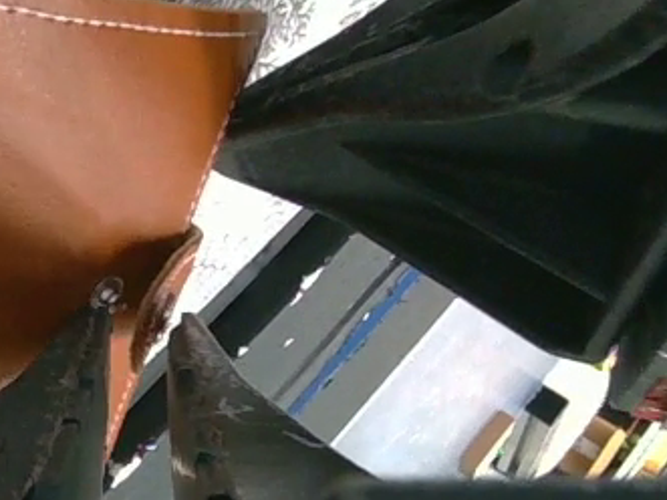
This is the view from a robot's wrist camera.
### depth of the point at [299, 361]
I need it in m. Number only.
0.289

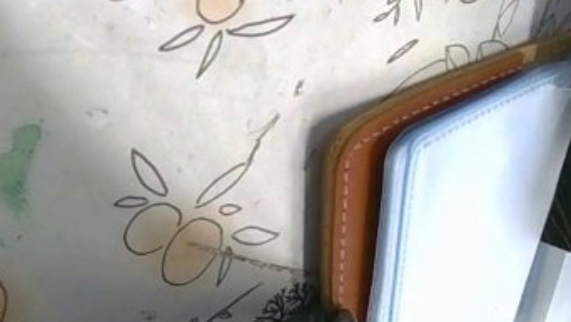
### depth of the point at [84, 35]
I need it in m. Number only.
0.092

